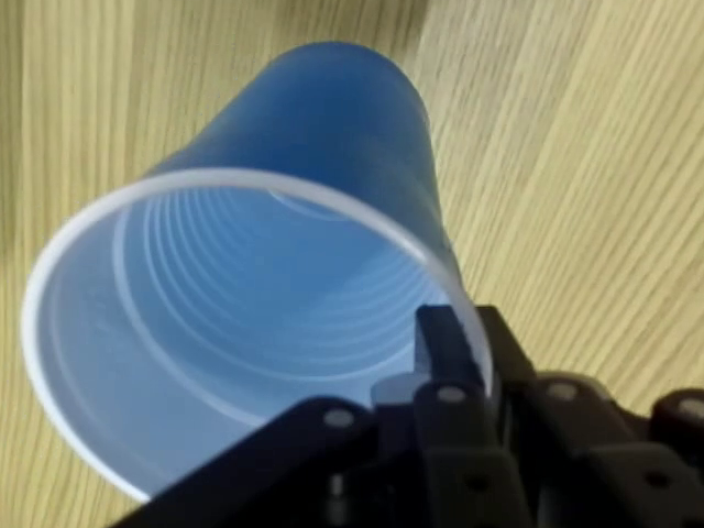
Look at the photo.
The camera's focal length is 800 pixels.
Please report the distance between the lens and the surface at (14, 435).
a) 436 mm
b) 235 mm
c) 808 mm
a
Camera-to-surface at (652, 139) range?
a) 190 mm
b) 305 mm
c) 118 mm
b
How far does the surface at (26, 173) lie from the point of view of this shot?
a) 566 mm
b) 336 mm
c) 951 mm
b
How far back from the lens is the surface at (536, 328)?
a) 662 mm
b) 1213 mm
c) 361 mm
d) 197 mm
c
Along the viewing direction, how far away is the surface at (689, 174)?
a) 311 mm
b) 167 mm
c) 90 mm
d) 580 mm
a
